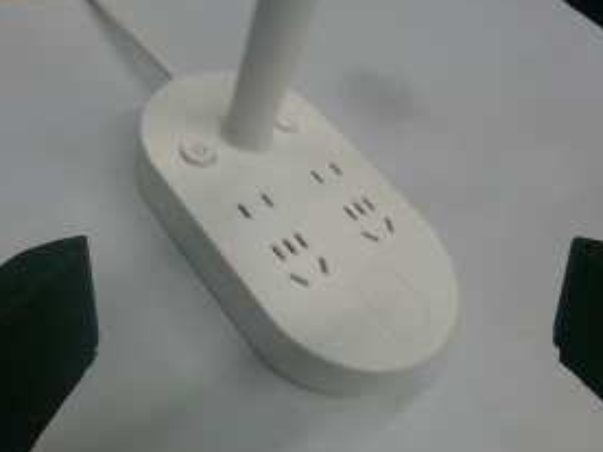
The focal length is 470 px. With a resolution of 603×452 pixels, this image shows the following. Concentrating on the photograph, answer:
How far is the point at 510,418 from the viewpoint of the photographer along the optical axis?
0.711ft

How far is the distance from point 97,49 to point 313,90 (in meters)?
0.138

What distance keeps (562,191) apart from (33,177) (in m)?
0.331

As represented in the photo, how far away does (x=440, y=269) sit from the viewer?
8.48 inches

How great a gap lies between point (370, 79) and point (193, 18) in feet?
0.437

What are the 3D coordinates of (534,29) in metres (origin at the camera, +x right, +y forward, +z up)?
(0.240, 0.494, 0.204)

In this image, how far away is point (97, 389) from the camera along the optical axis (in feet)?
0.555

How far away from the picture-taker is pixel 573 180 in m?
0.349

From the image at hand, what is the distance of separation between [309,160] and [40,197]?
0.125 m

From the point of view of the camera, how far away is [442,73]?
38.5cm

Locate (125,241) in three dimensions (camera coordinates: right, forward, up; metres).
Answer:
(-0.079, 0.208, -0.007)

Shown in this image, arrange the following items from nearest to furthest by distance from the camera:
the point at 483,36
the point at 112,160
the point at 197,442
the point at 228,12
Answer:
1. the point at 197,442
2. the point at 112,160
3. the point at 228,12
4. the point at 483,36

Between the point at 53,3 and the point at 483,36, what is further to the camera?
the point at 483,36

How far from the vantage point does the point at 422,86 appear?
14.30 inches

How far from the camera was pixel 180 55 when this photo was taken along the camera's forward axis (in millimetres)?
296

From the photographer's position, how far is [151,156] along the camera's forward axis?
204mm

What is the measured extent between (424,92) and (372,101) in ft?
0.177

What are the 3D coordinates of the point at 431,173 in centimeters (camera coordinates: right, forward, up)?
(8.2, 30.3, 3.3)

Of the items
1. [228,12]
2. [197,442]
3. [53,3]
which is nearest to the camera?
[197,442]

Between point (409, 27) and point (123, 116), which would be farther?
point (409, 27)

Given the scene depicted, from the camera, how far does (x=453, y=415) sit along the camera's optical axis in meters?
0.208

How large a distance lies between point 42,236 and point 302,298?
0.114 metres

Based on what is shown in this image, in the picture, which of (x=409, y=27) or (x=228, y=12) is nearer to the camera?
(x=228, y=12)
